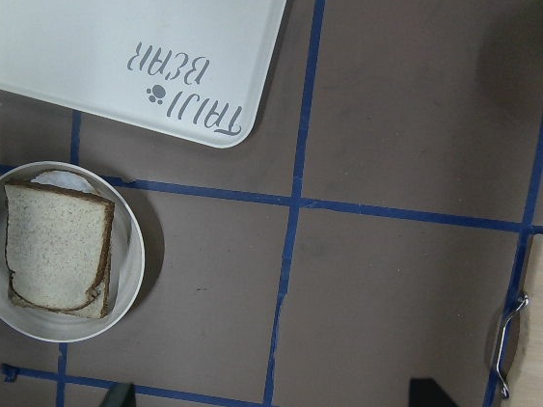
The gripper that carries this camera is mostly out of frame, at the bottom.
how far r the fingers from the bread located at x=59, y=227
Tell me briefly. About 36.5 centimeters straight-line.
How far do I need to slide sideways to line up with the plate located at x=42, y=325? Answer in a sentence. It's 23.2 centimeters to the left.
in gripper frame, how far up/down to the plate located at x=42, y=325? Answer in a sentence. Move 8.9 centimeters down.
